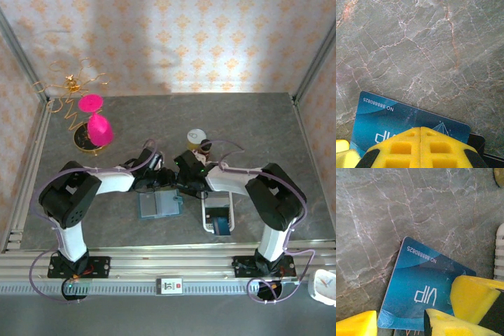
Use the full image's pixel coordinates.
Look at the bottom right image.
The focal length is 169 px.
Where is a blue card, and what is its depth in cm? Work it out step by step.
Pixel: (416, 290)
Edges: (402, 328), (441, 254)
Span in the image = √((441 − 402)² + (328 − 254)²) = 84 px
True span ≈ 5.6 cm
Distance from the camera = focal length × true span ÷ span in the image = 169 × 5.6 ÷ 84 = 11.3 cm
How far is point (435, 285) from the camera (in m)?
0.12
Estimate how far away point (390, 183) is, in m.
0.09
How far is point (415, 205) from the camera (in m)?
0.10
